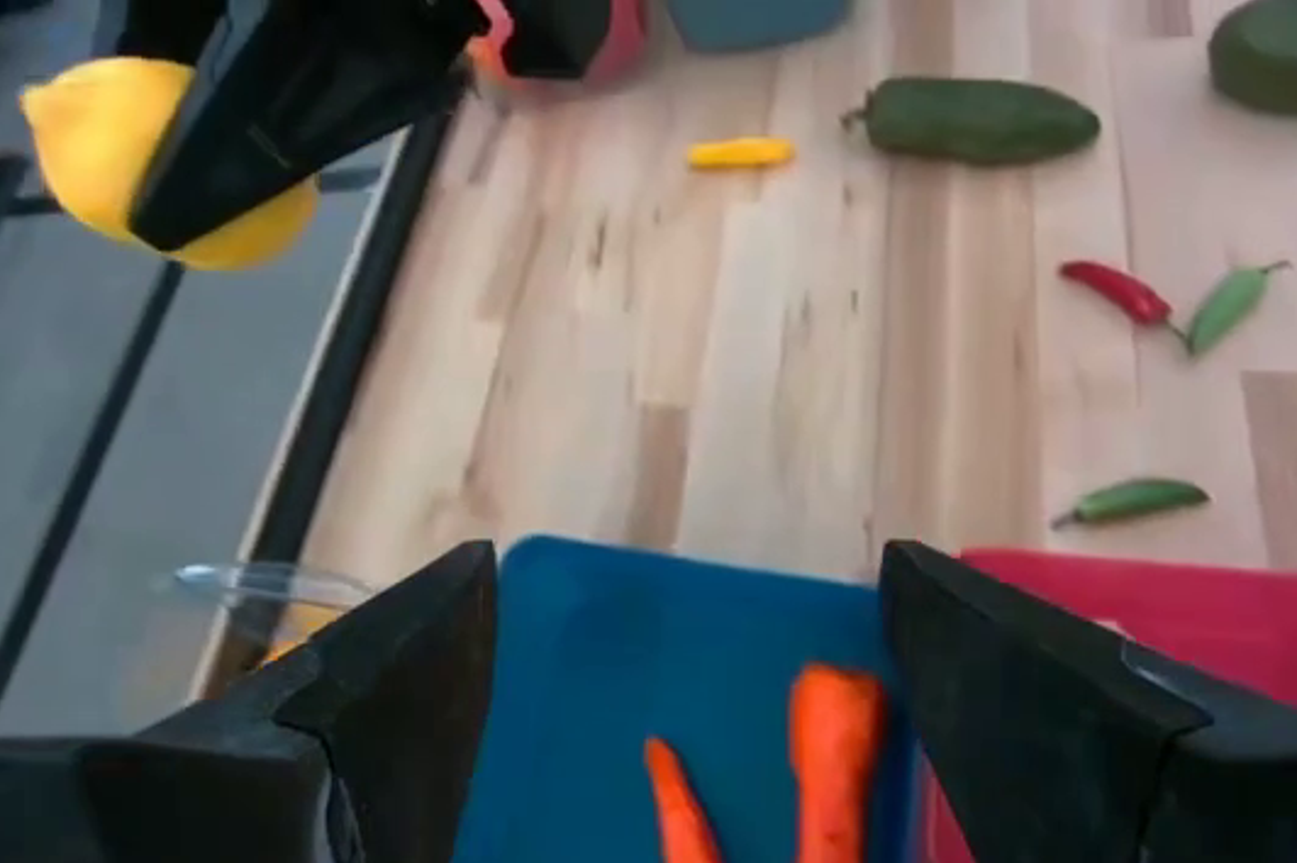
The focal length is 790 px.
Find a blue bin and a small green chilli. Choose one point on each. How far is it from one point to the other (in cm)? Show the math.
Blue bin: pixel (654, 644), depth ≈ 39.1 cm
Small green chilli: pixel (1149, 496), depth ≈ 35.6 cm
Difference in the image plane ≈ 23.6 cm
Depth difference = 39.1 − 35.6 = 3.5 cm
Distance = √(difference in the image plane² + depth difference²) = √(23.6² + 3.5²) = 23.9 cm
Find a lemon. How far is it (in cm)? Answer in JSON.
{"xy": [103, 108], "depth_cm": 17.0}
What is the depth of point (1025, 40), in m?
0.491
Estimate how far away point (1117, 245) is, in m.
0.417
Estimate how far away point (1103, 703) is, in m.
0.064
